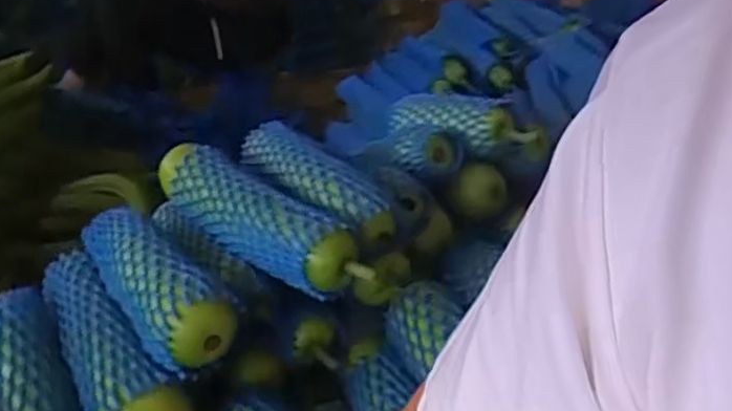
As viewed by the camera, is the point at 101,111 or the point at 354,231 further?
the point at 101,111

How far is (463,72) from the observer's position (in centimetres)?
125.5

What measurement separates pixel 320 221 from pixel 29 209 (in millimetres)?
827

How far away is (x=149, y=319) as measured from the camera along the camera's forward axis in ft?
1.924

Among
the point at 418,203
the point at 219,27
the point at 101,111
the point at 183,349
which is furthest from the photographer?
the point at 219,27

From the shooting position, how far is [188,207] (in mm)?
710

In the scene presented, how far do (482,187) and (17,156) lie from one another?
0.901 m

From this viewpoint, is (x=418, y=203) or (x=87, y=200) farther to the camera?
(x=87, y=200)

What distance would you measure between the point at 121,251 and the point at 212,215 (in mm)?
89

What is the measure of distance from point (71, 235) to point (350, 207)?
0.775m

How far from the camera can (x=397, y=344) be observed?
64.3 cm

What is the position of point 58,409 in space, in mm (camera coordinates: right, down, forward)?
(-252, 167, 588)

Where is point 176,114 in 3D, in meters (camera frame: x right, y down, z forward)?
(-0.421, -0.201, 1.592)

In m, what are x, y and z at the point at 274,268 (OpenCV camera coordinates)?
(-0.079, 0.054, 0.622)

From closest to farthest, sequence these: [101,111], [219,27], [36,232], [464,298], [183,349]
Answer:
[183,349], [464,298], [36,232], [101,111], [219,27]

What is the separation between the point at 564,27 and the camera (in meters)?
1.250

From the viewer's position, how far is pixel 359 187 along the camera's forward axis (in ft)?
2.194

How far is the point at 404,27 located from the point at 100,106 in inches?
63.08

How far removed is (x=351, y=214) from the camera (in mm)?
644

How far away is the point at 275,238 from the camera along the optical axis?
2.014 ft

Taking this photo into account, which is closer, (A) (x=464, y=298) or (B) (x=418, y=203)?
(A) (x=464, y=298)

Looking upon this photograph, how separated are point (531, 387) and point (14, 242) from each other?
46.20 inches

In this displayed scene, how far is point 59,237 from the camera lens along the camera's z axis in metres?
1.236
